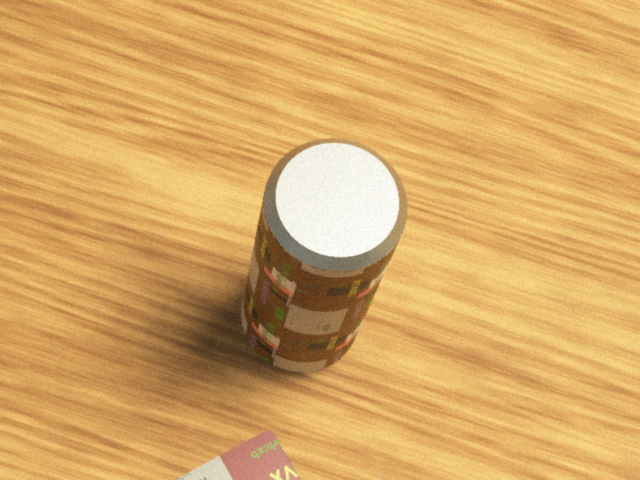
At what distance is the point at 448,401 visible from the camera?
0.628 meters

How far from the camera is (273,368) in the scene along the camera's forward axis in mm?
624

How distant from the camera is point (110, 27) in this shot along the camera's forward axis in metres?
0.679

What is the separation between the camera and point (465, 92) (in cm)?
68.8

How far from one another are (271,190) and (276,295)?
54 millimetres

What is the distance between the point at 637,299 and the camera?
2.156ft

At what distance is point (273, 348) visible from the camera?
0.600m

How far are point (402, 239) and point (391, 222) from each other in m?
0.146

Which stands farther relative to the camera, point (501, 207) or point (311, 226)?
point (501, 207)

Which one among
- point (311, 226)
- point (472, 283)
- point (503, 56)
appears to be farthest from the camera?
point (503, 56)

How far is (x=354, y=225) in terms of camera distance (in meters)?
0.508

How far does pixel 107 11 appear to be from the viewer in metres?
0.682

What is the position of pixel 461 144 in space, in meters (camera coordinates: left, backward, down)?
(-0.068, -0.677, -0.046)

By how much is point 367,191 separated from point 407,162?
160 millimetres

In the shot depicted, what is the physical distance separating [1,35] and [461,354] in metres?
0.264

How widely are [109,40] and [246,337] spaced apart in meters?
0.163

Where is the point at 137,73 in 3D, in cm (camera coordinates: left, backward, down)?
(8.7, -67.1, -7.9)

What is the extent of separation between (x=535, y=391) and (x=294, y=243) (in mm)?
181

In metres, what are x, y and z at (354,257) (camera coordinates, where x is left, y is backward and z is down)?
(-0.012, -0.504, 0.006)

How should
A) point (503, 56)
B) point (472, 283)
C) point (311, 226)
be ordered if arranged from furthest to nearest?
point (503, 56), point (472, 283), point (311, 226)

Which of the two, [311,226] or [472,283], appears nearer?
[311,226]

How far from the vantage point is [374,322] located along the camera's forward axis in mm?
638
